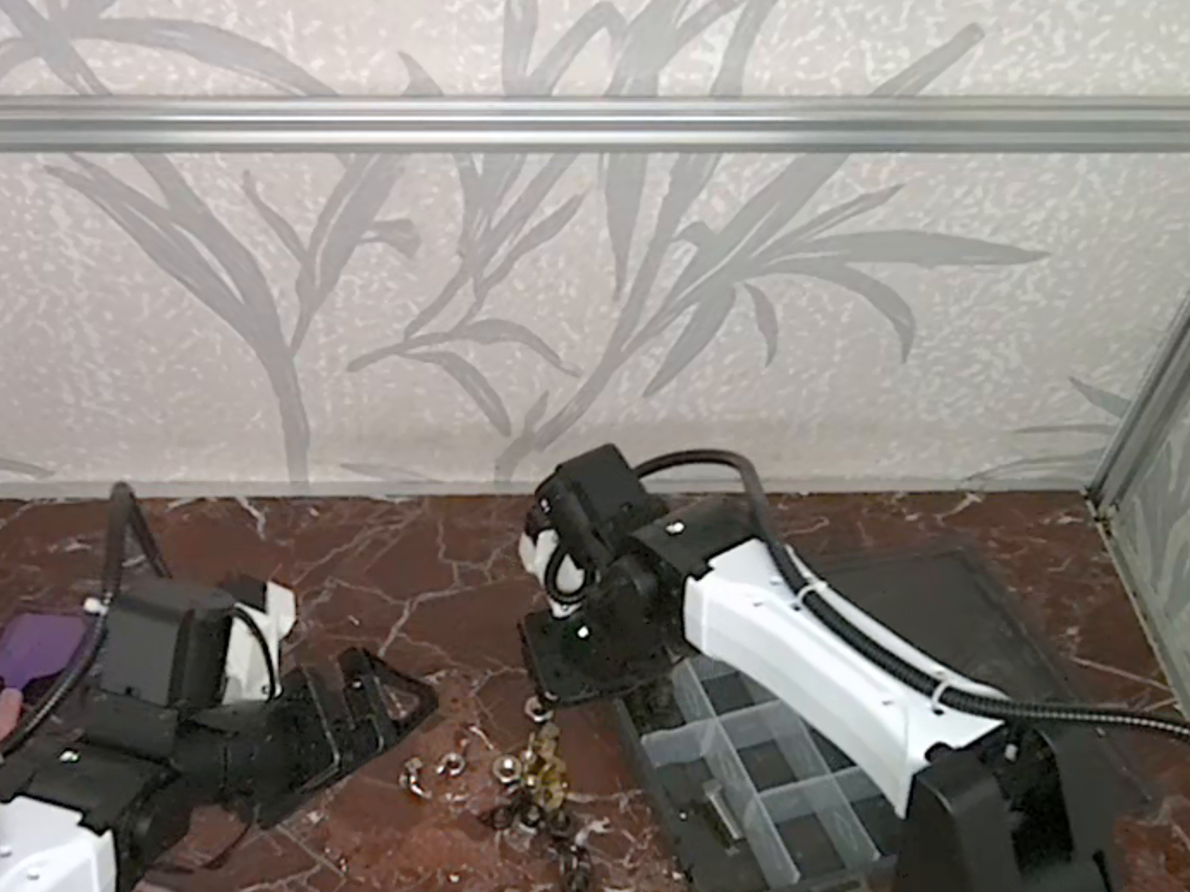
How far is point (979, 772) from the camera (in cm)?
56.5
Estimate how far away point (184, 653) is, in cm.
66.1
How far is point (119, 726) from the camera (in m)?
0.65
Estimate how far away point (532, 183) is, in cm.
103.6
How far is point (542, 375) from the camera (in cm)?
119.2
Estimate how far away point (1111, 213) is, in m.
1.06
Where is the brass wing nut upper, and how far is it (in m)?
(551, 779), 1.024 m
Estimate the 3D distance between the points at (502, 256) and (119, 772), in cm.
64.2
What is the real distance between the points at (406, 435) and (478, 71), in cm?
36.8
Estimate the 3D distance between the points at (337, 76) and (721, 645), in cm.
54.9
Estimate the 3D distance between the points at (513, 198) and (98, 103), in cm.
33.3
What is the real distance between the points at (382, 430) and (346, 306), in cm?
14.3
